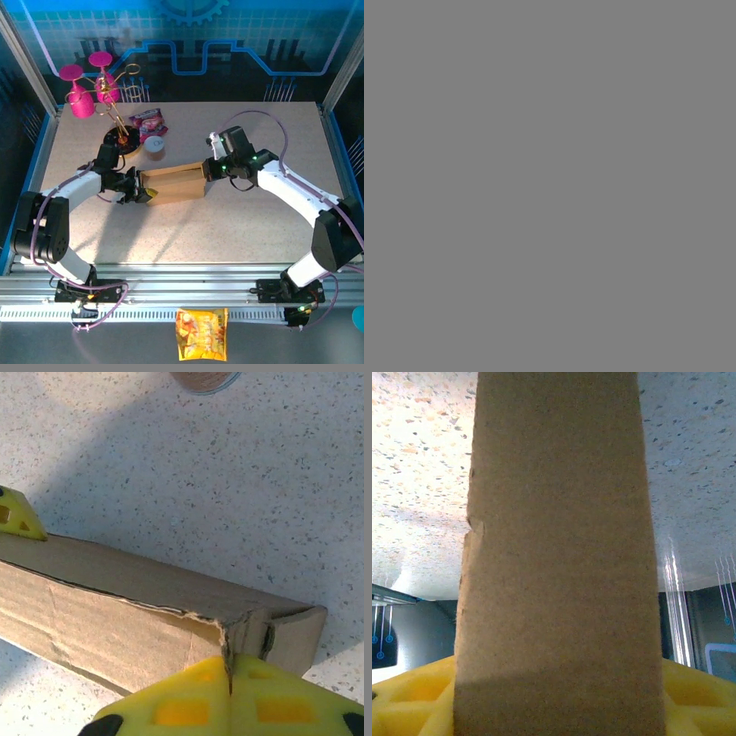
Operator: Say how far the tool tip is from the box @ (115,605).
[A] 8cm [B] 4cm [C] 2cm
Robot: [B]
